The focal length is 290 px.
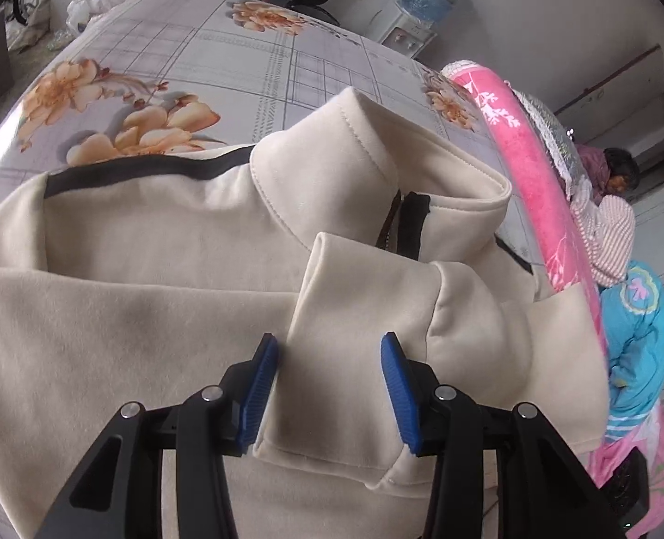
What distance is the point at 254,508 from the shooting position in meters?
0.088

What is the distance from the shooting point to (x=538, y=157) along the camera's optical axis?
0.383 m

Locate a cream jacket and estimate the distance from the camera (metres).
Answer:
[121, 324], 0.093 metres

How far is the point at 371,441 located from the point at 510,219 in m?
0.299

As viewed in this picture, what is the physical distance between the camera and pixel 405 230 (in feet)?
0.544

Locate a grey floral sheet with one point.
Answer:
[191,46]

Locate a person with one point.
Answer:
(607, 236)

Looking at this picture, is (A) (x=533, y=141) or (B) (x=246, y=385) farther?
(A) (x=533, y=141)

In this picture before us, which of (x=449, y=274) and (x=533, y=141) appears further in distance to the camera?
(x=533, y=141)

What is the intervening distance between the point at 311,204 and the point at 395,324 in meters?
0.068

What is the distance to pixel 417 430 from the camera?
0.067 metres

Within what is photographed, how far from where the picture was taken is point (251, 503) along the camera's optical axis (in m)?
0.089

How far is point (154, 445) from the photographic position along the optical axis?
0.196 feet

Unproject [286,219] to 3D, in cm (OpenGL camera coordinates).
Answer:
(-2.1, 2.3, -12.8)

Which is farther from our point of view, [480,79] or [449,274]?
[480,79]

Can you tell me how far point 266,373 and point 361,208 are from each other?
8.3cm

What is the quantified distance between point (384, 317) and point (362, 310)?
0.011 meters

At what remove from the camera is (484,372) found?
0.137m

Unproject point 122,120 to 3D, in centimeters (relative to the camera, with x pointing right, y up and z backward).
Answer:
(-13.1, 9.3, -12.3)

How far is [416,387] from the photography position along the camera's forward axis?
0.273 feet
